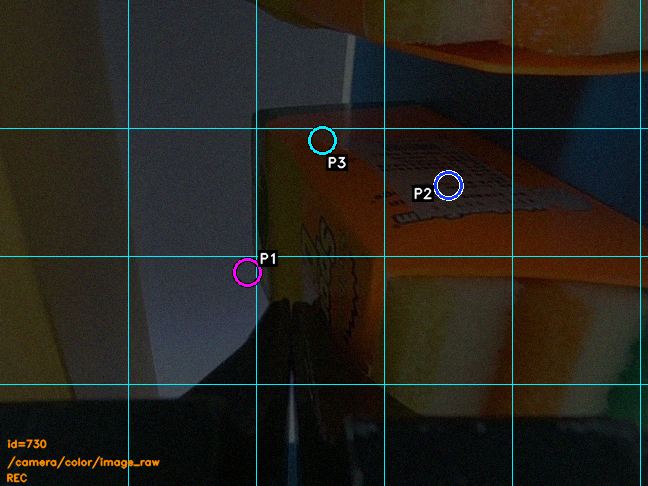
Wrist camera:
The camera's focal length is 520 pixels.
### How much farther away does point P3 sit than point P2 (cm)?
3.0 cm

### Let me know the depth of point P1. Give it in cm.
40.2 cm

